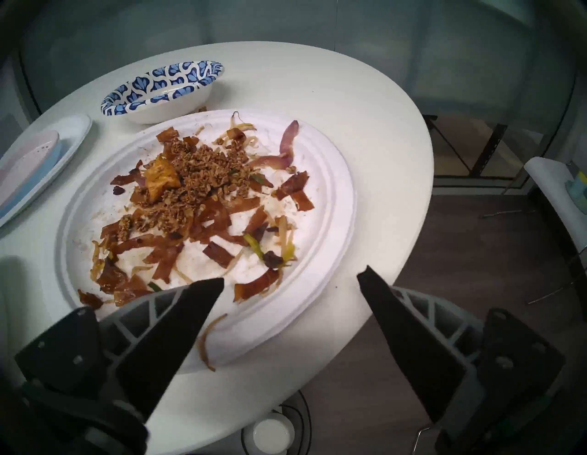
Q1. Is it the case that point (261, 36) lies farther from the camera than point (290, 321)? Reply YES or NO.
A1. YES.

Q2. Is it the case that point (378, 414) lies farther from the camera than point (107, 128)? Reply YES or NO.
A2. YES.

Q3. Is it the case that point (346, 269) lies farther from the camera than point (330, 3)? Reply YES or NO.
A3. NO.

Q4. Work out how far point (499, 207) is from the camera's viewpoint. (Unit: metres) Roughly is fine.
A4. 1.12

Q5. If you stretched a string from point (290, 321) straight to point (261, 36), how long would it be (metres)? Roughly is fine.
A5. 0.87

